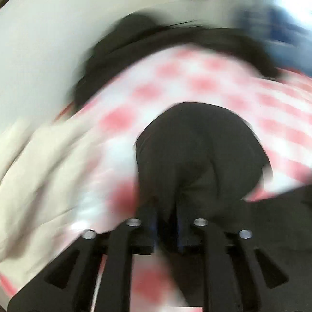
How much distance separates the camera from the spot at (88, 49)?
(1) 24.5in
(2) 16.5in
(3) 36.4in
(2) 16.5in
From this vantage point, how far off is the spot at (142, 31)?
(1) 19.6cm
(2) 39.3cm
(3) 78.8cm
(2) 39.3cm
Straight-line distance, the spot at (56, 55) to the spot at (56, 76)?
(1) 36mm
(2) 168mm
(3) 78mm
(3) 78mm
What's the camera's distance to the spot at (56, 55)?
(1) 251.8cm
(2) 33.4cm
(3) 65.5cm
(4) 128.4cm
(2) 33.4cm
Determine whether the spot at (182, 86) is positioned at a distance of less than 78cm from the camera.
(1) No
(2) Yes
(2) Yes
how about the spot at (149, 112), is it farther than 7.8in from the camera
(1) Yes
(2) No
(1) Yes
